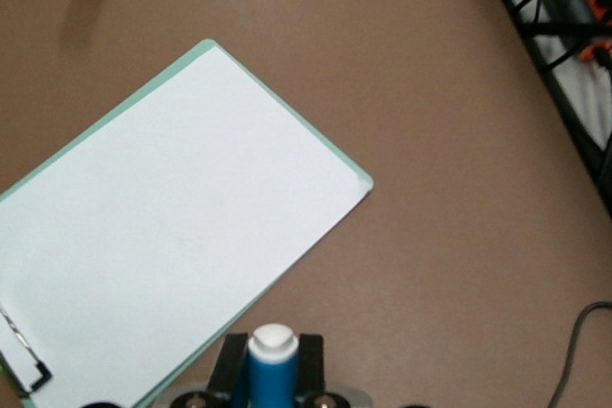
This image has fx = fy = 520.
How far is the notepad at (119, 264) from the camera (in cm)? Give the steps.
Actual size ≈ 30.0 cm
Edges: (2, 355), (305, 122)
Size in pixels = √((305 - 2)² + (355 - 122)²) = 382 px
Distance from the camera = focal length × actual size / size in pixels = 520 × 30.0 / 382 = 40.8 cm
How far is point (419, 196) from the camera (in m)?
0.427
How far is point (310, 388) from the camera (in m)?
0.128
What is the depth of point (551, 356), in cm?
37.2
